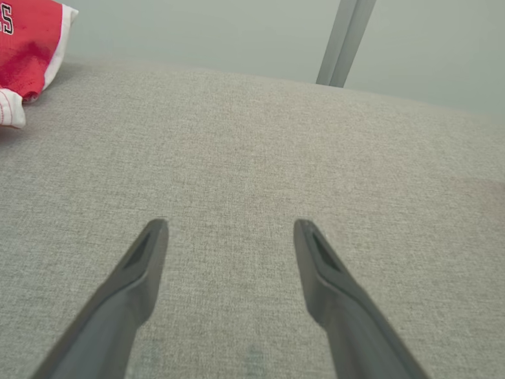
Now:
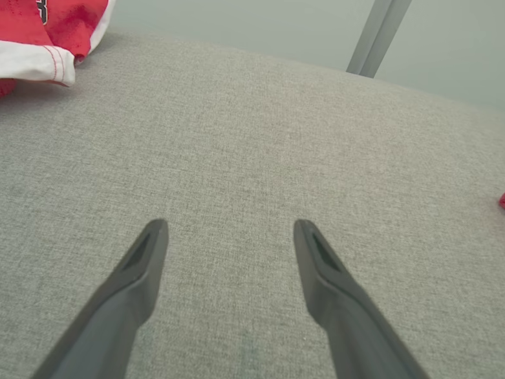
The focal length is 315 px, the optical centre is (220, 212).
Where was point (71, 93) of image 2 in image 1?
[24, 134]
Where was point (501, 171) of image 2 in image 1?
[472, 176]
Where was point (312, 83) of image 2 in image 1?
[277, 100]
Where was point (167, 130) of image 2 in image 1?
[125, 167]
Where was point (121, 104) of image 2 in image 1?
[77, 141]
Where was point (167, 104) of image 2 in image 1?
[125, 137]
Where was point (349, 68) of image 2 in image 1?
[318, 79]
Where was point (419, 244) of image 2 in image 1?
[391, 267]
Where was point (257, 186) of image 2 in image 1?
[220, 220]
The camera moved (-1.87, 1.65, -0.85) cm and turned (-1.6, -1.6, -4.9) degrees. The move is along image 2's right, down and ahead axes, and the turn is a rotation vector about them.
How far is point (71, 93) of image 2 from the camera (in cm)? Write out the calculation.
In image 1: (24, 134)
Lens distortion: small
Without the rotation = (24, 134) rotated by (1.6, 1.6, 4.9) degrees = (42, 110)
Shift in x = 42 − 71 = -29 px
Pixels from centre = 42 − 220 = -178 px
Depth = (focal length × move right − pixels from centre × move ahead) / shift = (315 × (-1.87) − (-178) × (-0.85)) / (-29) = (-589.05 − 151.3) / (-29) = -740.35 / (-29) = 25.5 cm
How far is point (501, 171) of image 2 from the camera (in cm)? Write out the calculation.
In image 1: (472, 176)
Lens distortion: too large to triangulate
Depth by eye ≈ 26.5 cm
